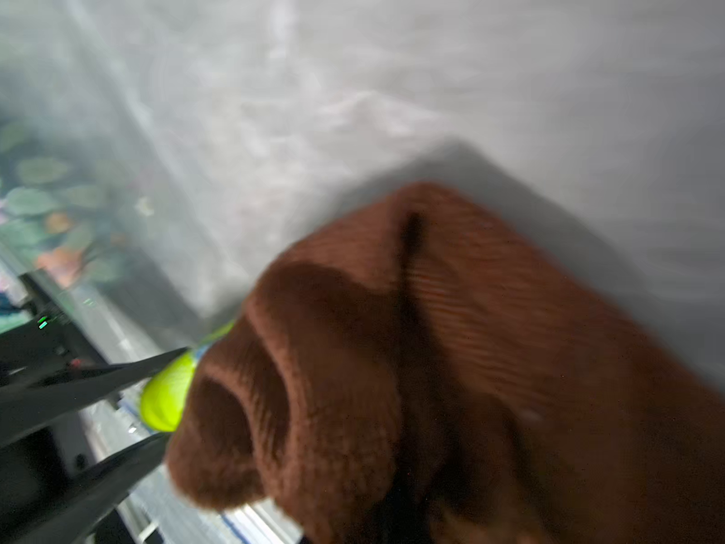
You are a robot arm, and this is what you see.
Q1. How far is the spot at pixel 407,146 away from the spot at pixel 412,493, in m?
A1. 0.07 meters

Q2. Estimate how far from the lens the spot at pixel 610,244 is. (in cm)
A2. 5 centimeters

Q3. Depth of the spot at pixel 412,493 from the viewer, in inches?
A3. 3 inches

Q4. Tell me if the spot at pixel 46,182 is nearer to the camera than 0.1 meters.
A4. no

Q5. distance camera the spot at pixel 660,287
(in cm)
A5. 5 centimeters

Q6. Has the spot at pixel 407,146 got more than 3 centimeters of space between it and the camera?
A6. yes

